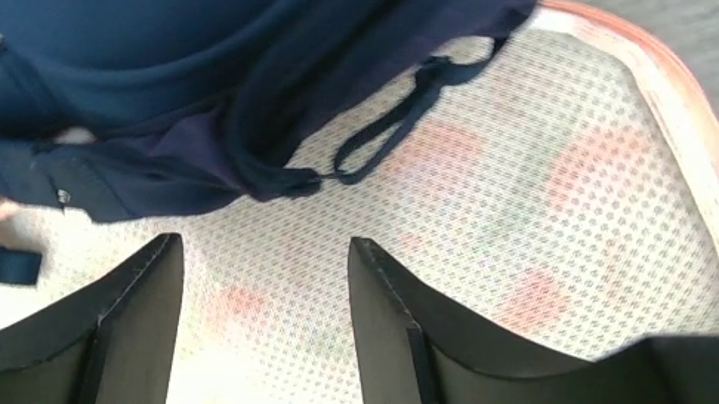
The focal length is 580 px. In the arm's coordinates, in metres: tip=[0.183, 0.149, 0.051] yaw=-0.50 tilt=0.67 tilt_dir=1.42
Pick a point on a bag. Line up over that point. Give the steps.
Bag: pixel (204, 136)
Spot straight below the gripper: (297, 211)
Offset right in the image ≈ -0.014 m
Offset up in the image ≈ 0.031 m
Image right, in the arm's axes = (cos(yaw), sin(yaw)) = (cos(-0.50), sin(-0.50)) = (0.878, -0.479)
Image up, in the arm's axes = (-sin(yaw), cos(yaw)) = (0.479, 0.878)
Move = offset right × image right + offset up × image up = -0.014 × (0.878, -0.479) + 0.031 × (0.479, 0.878) = (0.003, 0.034) m
New position = tip + move = (0.183, 0.149) + (0.003, 0.034) = (0.186, 0.183) m
Length of the move = √(0.003² + 0.034²) = 0.034 m
Lined up before the move (within 0.02 m)? 0.034 ≥ 0.02, so no
